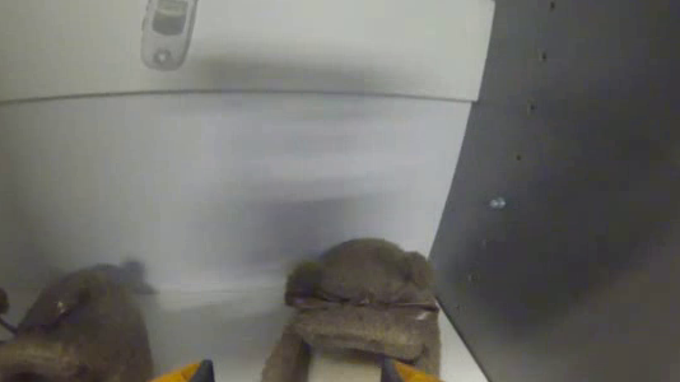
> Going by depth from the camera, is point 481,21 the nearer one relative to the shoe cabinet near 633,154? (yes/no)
no
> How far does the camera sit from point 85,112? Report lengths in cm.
20.1 cm
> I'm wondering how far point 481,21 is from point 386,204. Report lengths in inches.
5.9 in
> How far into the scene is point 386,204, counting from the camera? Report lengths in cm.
27.8 cm
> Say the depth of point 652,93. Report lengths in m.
0.123 m
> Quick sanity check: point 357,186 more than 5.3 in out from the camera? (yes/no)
yes
